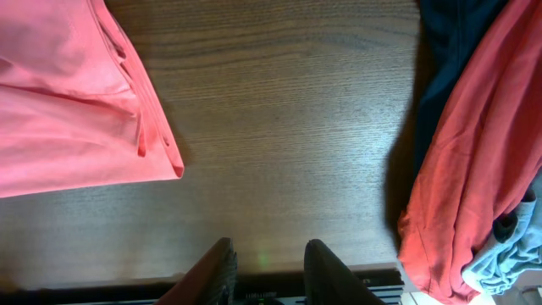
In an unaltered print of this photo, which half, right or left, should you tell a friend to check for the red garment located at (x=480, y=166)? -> Right.
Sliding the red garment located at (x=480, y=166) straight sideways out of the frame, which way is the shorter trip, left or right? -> Right.
